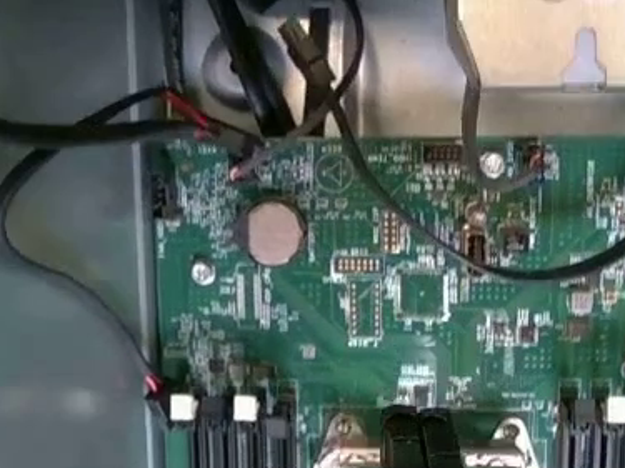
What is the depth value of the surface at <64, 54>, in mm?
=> 173
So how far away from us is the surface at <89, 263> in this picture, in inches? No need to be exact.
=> 7
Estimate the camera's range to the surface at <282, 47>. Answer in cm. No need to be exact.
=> 23
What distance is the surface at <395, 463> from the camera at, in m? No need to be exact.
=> 0.12
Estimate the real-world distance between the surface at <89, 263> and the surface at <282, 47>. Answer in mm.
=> 98
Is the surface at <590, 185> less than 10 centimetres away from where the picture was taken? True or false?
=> False
